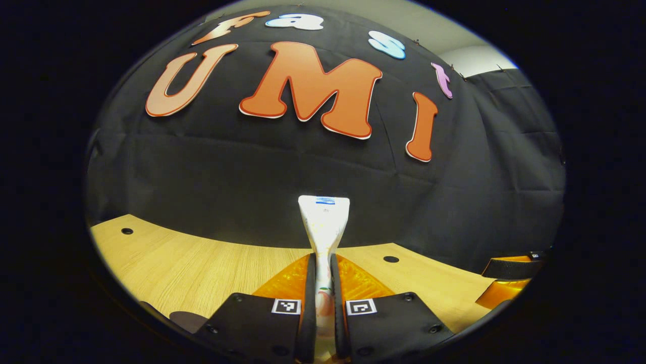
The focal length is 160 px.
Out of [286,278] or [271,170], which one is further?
[271,170]

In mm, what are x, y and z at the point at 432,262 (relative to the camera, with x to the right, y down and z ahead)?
(437, 346, 472)

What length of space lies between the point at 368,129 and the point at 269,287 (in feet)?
1.664

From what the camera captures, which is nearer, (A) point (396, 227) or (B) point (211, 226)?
(B) point (211, 226)

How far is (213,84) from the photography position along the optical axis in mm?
281

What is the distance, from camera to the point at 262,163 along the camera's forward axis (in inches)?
15.35

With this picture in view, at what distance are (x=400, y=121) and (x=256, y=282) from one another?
0.724 meters

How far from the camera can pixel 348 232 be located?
0.537 metres

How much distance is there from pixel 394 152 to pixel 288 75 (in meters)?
0.450

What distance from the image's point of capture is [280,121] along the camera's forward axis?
0.381 meters

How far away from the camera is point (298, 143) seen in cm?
41.1

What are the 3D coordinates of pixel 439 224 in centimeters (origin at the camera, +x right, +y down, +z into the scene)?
(61.0, 22.5, 67.2)

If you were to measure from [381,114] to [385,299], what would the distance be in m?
0.557

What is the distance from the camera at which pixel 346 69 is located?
39.1 cm

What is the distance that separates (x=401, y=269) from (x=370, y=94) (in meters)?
0.678

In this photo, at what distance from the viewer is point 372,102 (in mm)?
449

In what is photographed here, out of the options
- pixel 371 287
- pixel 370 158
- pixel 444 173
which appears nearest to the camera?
pixel 371 287

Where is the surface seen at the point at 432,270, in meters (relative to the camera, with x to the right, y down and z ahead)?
(0.393, 0.343, 0.410)

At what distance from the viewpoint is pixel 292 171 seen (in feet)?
1.385

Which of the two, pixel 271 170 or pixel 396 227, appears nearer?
pixel 271 170

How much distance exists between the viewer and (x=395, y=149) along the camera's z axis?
0.524m

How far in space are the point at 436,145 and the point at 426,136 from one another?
0.105m

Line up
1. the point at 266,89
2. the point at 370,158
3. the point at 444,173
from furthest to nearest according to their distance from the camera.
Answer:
1. the point at 444,173
2. the point at 370,158
3. the point at 266,89
